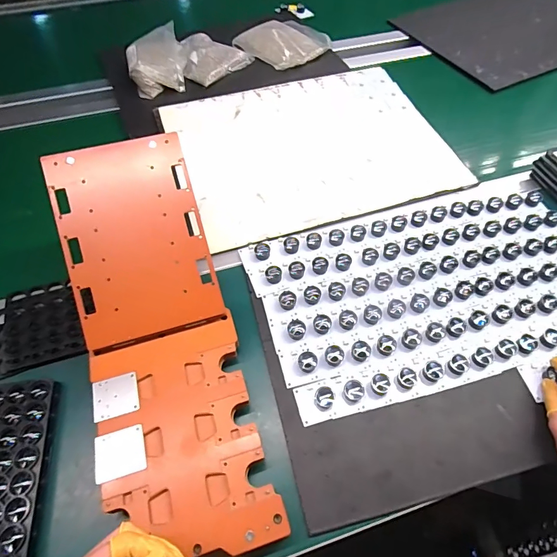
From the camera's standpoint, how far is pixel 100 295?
42.9 centimetres

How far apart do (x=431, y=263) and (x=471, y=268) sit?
5.8 cm

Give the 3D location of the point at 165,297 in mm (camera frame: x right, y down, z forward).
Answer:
(-134, 22, 444)

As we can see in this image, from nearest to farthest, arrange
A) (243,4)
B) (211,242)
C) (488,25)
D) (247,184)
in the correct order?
(211,242)
(247,184)
(488,25)
(243,4)

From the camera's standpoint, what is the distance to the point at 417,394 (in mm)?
439

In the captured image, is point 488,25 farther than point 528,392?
Yes

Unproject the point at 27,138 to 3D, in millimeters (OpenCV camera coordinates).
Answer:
(-575, -321, 859)

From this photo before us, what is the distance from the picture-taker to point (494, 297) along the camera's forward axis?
50.6 cm

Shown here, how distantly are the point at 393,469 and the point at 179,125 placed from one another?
65.2cm

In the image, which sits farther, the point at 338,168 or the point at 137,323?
the point at 338,168

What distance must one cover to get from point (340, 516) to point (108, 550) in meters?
0.219

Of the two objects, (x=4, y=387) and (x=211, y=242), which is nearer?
(x=4, y=387)

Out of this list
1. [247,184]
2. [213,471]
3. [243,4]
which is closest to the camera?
[213,471]

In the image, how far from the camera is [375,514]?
1.238 ft

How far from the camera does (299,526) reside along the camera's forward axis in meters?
0.377

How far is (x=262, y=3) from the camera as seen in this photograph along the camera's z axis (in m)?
1.180

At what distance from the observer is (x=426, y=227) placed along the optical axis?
0.574 m

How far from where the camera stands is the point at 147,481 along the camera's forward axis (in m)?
0.368

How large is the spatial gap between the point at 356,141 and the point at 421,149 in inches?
4.59

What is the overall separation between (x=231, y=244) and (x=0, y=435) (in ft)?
1.166

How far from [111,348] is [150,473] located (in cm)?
14.4

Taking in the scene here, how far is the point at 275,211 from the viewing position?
597mm

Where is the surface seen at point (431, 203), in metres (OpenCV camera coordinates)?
(0.245, -0.120, 0.598)
